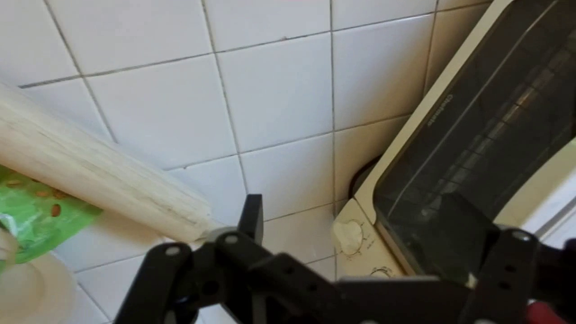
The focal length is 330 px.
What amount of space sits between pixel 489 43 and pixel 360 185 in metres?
0.21

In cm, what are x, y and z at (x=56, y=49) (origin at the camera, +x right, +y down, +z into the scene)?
(-18.8, -9.2, 26.5)

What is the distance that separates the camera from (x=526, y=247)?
0.11m

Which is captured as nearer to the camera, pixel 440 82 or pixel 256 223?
pixel 256 223

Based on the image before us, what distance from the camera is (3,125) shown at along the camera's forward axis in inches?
9.30

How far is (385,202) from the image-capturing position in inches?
15.07

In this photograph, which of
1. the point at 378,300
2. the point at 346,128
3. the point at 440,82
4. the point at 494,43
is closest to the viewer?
the point at 378,300

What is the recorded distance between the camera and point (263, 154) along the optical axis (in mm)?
377

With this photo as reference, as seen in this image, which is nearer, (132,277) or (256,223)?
(256,223)

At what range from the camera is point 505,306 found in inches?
2.98

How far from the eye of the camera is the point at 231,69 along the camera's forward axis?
0.31m

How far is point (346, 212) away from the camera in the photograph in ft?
1.42

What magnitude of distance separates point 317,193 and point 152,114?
22.1cm

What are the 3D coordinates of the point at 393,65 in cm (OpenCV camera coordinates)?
(11.3, -10.8, 36.2)

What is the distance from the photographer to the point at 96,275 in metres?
0.41

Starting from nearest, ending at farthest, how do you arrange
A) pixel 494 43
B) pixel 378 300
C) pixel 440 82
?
pixel 378 300, pixel 494 43, pixel 440 82

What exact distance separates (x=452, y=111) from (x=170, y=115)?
11.06 inches

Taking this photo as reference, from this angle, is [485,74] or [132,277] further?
[132,277]

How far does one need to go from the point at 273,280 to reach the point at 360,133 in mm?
333

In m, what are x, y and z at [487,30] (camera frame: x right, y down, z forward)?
(0.190, -0.129, 0.318)

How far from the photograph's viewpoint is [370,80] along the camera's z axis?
0.36m

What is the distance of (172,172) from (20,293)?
23.4cm

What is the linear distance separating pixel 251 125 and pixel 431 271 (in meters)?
0.23
